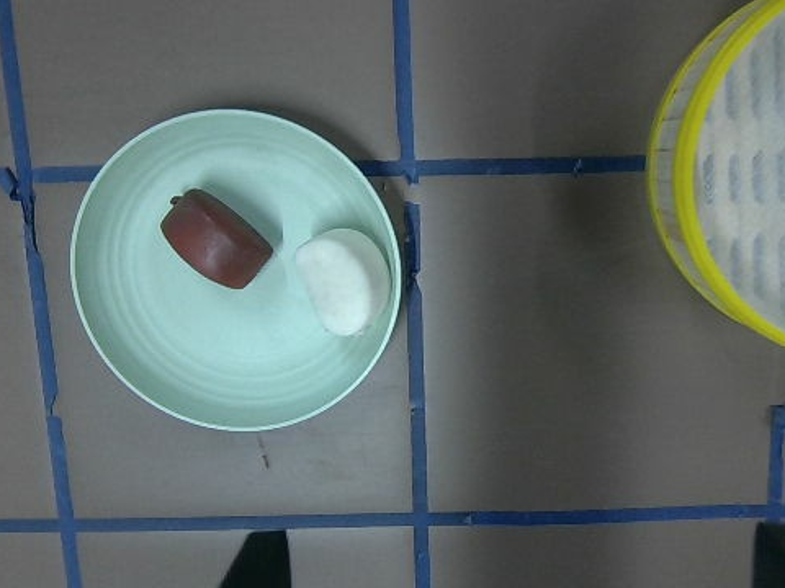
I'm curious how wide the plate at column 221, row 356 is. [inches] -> 7.8in
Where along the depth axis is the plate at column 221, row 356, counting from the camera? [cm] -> 48.9cm
